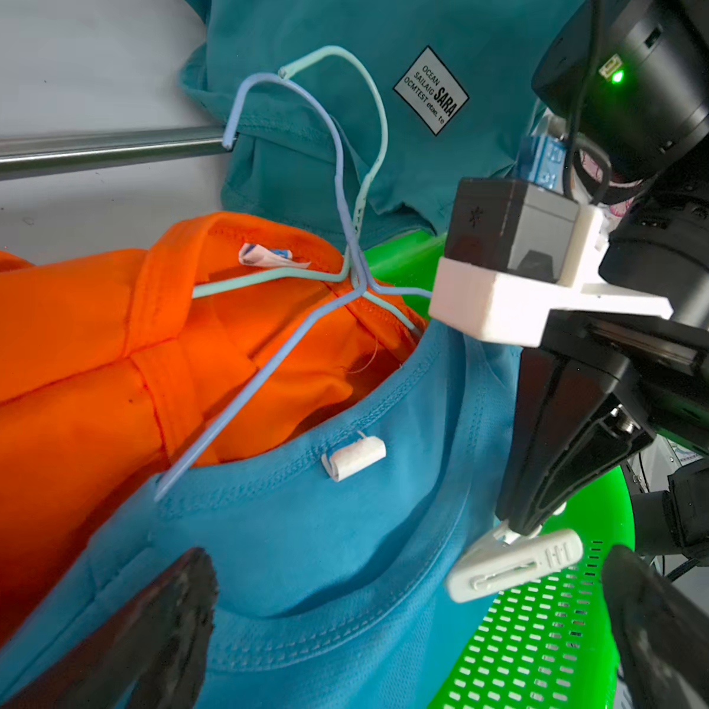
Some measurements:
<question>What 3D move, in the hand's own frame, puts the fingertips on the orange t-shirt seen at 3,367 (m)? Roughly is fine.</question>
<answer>0.09 meters left / 0.04 meters up / 0.01 meters forward</answer>
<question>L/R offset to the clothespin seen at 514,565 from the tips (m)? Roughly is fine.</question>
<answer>0.04 meters right</answer>
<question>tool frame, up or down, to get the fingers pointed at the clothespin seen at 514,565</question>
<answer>down</answer>
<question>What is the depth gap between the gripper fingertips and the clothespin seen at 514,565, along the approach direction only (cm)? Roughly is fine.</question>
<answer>5 centimeters</answer>
